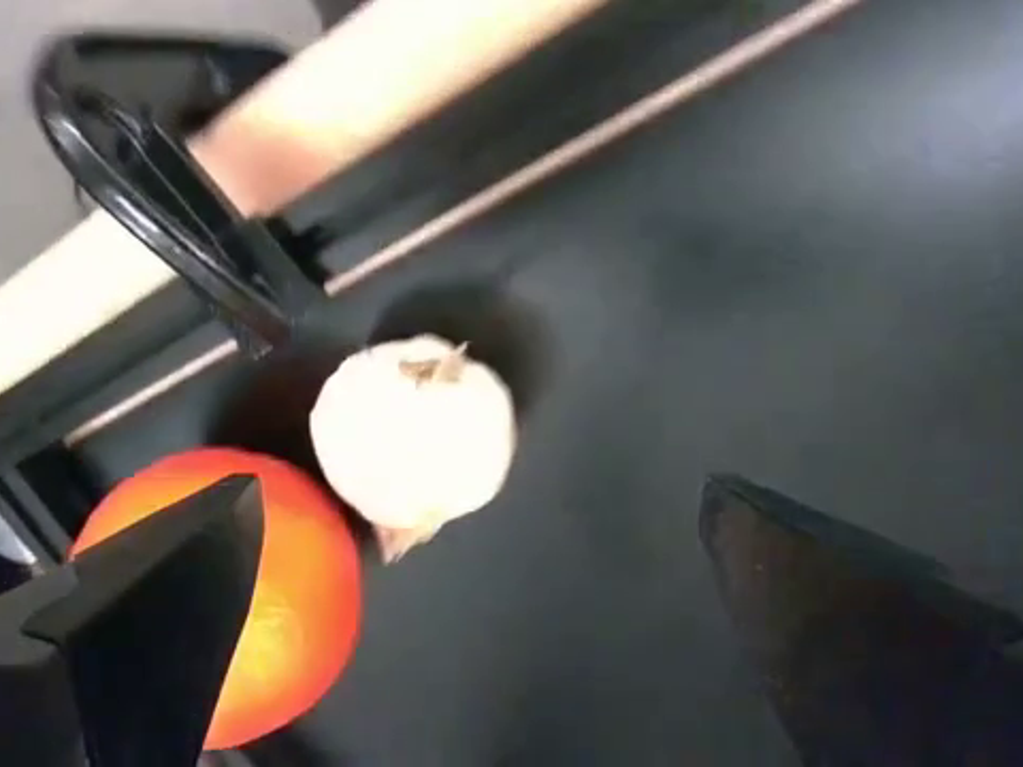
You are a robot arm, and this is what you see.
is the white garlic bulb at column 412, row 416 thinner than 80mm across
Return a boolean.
true
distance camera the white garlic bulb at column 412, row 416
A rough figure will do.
14cm, roughly.
